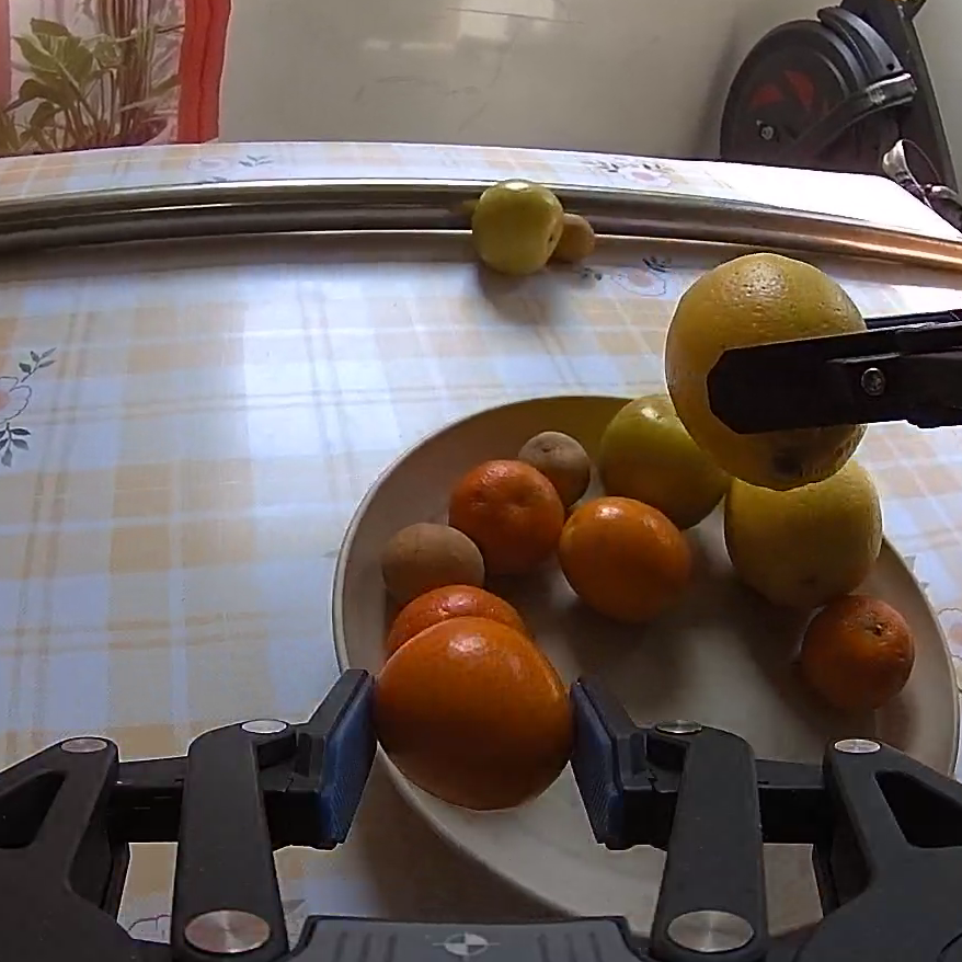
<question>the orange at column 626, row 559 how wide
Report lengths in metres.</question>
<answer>0.041 m</answer>
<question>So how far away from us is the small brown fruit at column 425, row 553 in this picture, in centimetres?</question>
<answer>23.2 cm</answer>
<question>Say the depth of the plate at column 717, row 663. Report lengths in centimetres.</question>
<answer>25.0 cm</answer>
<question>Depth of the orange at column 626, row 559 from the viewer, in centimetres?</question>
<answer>23.6 cm</answer>
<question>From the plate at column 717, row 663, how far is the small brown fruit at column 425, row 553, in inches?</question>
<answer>4.0 in</answer>
